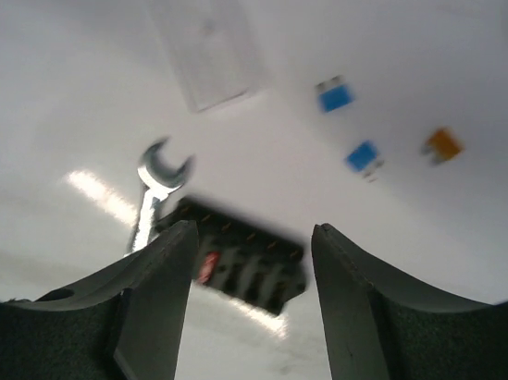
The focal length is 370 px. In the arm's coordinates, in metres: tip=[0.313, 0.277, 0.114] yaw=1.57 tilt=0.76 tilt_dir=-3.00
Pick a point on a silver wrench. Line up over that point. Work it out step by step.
Silver wrench: at (160, 178)
Going straight down, the gripper lands at: (273, 192)
Offset right in the image ≈ -0.080 m
Offset up in the image ≈ 0.009 m
Image right, in the arm's axes = (cos(yaw), sin(yaw)) = (cos(1.57), sin(1.57)) = (0.001, 1.000)
Image up, in the arm's axes = (-sin(yaw), cos(yaw)) = (-1.000, 0.001)
Move = offset right * image right + offset up * image up = -0.080 * (0.001, 1.000) + 0.009 * (-1.000, 0.001) = (-0.009, -0.080) m
New position = tip + move = (0.313, 0.277) + (-0.009, -0.080) = (0.304, 0.197) m
Length of the move = sqrt((-0.009)^2 + (-0.080)^2) = 0.081 m
Lined up before the move (within 0.02 m)? 0.081 >= 0.02, so no
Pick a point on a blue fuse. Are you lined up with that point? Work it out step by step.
Blue fuse: at (335, 94)
Going straight down, the gripper lands at: (273, 192)
Offset right in the image ≈ 0.040 m
Offset up in the image ≈ 0.065 m
Image right, in the arm's axes = (cos(yaw), sin(yaw)) = (cos(1.57), sin(1.57)) = (0.001, 1.000)
Image up, in the arm's axes = (-sin(yaw), cos(yaw)) = (-1.000, 0.001)
Move = offset right * image right + offset up * image up = 0.040 * (0.001, 1.000) + 0.065 * (-1.000, 0.001) = (-0.065, 0.040) m
New position = tip + move = (0.313, 0.277) + (-0.065, 0.040) = (0.248, 0.317) m
Length of the move = sqrt((-0.065)^2 + 0.040^2) = 0.076 m
Lined up (within 0.02 m)? 0.076 >= 0.02, so no
